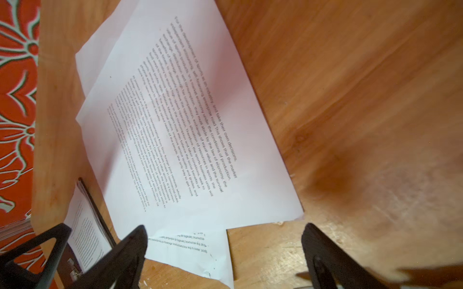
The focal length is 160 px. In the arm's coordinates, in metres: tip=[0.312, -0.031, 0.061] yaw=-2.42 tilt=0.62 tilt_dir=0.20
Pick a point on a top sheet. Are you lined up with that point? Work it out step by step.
Top sheet: pixel (185, 160)
Going straight down, the gripper lands at: (253, 196)
Offset right in the picture ≈ -0.074 m
Offset up in the picture ≈ 0.017 m
Picture right, in the arm's axes = (cos(yaw), sin(yaw)) = (cos(-2.42), sin(-2.42)) = (-0.751, -0.661)
Picture up, in the arm's axes = (-sin(yaw), cos(yaw)) = (0.661, -0.751)
Move = offset right · picture right + offset up · picture up = -0.074 · (-0.751, -0.661) + 0.017 · (0.661, -0.751) = (0.067, 0.036) m
Target = tip + move = (0.312, -0.031) + (0.067, 0.036) = (0.379, 0.005) m
Length of the move = √(0.067² + 0.036²) = 0.076 m
Lined up (within 0.02 m)? 0.076 ≥ 0.02, so no
